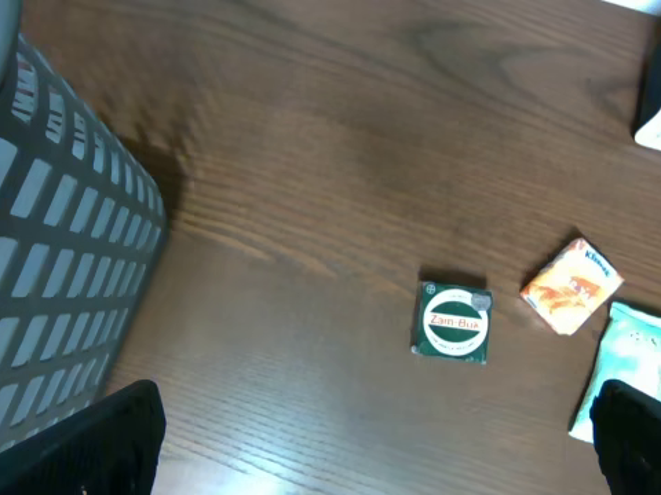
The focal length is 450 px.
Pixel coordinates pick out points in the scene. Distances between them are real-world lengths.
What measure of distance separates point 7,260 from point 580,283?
0.396 m

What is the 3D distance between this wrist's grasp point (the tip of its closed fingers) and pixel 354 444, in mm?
325

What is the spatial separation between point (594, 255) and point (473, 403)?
0.171 metres

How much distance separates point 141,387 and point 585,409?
0.408m

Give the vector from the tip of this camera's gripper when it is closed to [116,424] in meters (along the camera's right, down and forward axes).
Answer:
(-0.048, -0.001, -0.008)

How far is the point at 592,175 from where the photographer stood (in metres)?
0.417

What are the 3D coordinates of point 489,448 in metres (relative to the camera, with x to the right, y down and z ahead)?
(0.141, 0.179, 0.383)

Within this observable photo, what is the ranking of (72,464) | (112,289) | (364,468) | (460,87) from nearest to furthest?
(72,464) → (112,289) → (364,468) → (460,87)

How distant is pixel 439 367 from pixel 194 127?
321 mm

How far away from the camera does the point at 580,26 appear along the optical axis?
441 millimetres

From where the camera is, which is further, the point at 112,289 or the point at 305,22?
the point at 305,22

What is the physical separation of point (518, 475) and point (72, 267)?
0.381 m

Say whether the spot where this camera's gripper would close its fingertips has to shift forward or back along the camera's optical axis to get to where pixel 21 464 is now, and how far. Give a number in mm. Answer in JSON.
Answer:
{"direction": "back", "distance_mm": 26}

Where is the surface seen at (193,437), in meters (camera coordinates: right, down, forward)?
(-0.117, 0.164, 0.395)

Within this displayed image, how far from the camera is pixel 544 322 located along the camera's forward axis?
15.66 inches

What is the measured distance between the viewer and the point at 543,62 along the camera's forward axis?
436mm

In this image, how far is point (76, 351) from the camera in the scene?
0.297 m

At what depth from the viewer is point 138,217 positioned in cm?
32.2

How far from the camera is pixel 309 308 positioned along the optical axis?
1.338ft

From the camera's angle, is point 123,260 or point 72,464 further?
point 123,260

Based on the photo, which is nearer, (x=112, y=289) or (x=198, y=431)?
(x=112, y=289)

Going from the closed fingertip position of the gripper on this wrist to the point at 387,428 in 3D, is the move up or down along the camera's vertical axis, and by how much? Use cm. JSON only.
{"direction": "down", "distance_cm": 12.6}

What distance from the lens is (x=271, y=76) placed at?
44.3 centimetres

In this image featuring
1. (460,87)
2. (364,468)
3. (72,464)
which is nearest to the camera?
(72,464)

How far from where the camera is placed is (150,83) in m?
0.446

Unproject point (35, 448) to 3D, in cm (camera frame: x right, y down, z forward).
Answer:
(-4.5, 3.1, 7.2)

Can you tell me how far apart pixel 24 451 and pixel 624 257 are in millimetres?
468
